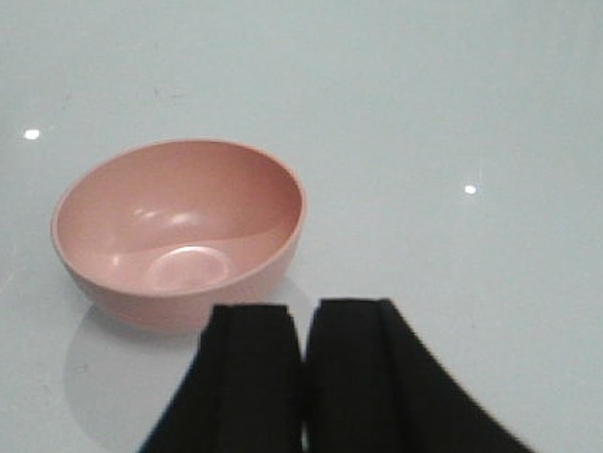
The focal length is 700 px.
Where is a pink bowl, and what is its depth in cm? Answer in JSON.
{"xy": [178, 228], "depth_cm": 43.6}
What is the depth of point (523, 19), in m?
0.74
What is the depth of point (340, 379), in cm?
9.0
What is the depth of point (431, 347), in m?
0.38
